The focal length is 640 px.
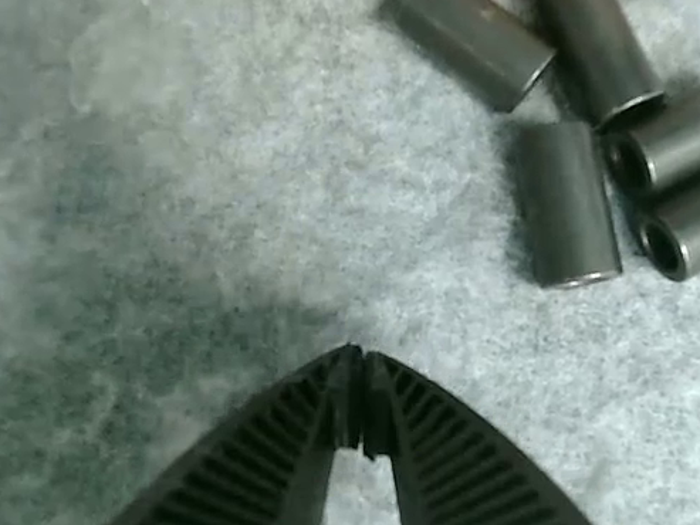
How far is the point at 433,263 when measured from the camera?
0.469 feet

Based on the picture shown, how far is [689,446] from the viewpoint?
13.5cm

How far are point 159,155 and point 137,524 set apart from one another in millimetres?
88

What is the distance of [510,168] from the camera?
0.146 meters

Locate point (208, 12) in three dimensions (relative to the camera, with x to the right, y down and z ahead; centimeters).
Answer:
(-3.3, -5.9, 15.4)

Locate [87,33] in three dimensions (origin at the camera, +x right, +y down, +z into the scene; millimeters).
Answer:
(-60, -53, 153)

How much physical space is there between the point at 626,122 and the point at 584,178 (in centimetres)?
1.8

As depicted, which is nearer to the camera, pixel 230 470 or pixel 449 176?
pixel 230 470

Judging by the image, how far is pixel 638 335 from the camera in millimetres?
139

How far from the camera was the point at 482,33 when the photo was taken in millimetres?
136

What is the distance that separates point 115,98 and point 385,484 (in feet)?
0.343

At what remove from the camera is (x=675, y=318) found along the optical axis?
0.139m

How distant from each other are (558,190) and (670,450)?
62mm

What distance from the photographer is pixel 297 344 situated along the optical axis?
14.1 centimetres

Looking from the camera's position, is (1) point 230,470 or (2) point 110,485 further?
(2) point 110,485

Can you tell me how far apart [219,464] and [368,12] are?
0.357 feet

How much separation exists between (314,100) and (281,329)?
0.176ft

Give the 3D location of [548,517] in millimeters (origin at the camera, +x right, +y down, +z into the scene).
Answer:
(26, 34, 84)

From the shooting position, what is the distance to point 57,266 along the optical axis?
14.5 centimetres

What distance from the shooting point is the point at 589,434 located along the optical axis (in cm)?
13.6
